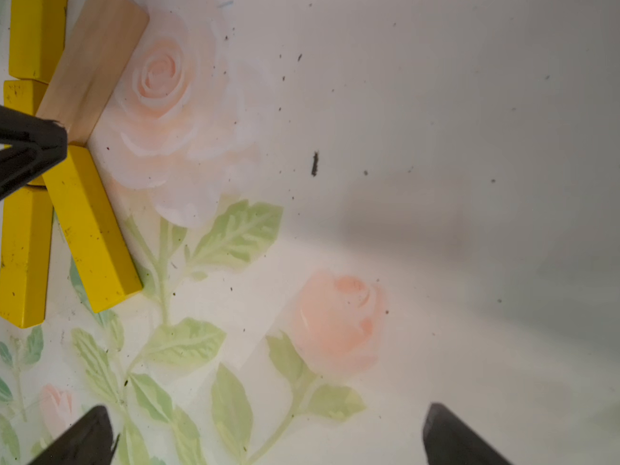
left/right shift for the shorter yellow block near <80, 201> (cm) = 11.2 to the left
remaining stroke from the gripper tips to the shorter yellow block near <80, 201> (cm) = 11.4
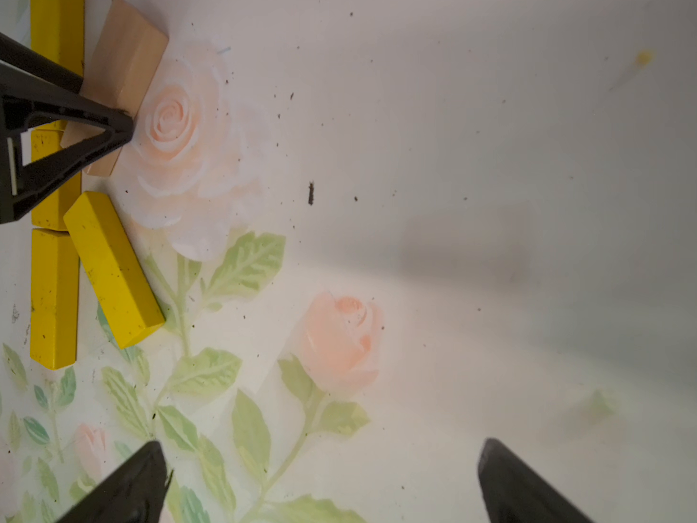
left/right shift for the stem near <251, 515> (cm) = 4.3 to the left
remaining stroke from the gripper tips to the shorter yellow block near <117, 279> (cm) = 11.0
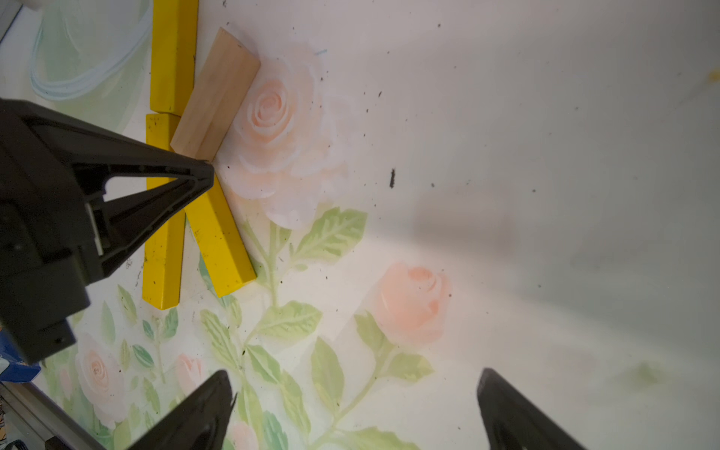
left/right shift for the shorter yellow block near <208, 213> (cm) = 11.1 to the left
remaining stroke from the gripper tips to the shorter yellow block near <208, 213> (cm) = 11.3
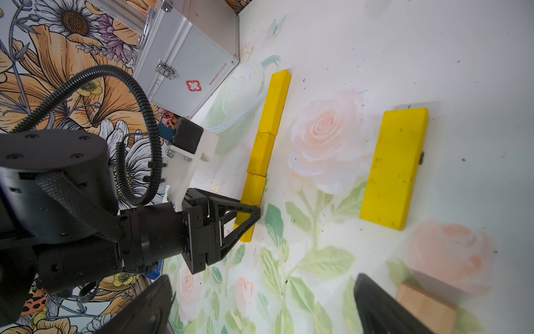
left/right shift for the separate yellow block near <262, 150> (cm) = 0.2 to the left
remaining stroke from the gripper tips to the separate yellow block near <262, 150> (cm) = 20.5
